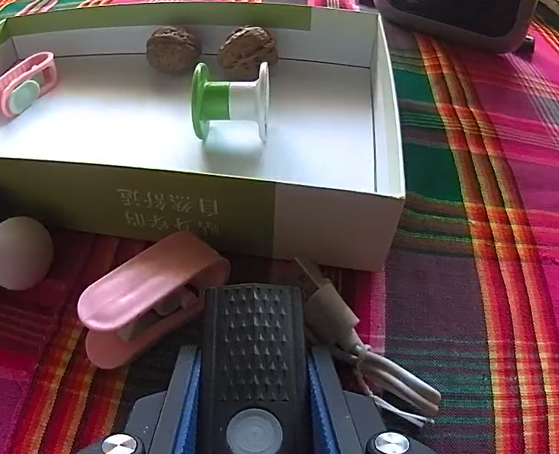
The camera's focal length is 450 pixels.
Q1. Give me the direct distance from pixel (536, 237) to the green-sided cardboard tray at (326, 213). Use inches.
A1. about 3.9 inches

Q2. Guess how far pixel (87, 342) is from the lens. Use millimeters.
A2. about 121 millimeters

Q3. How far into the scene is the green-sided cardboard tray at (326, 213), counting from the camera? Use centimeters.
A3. about 13.0 centimeters

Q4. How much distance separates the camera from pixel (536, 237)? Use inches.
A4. about 6.5 inches

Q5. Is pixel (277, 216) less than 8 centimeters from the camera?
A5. no

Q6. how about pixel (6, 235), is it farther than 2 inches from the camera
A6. yes

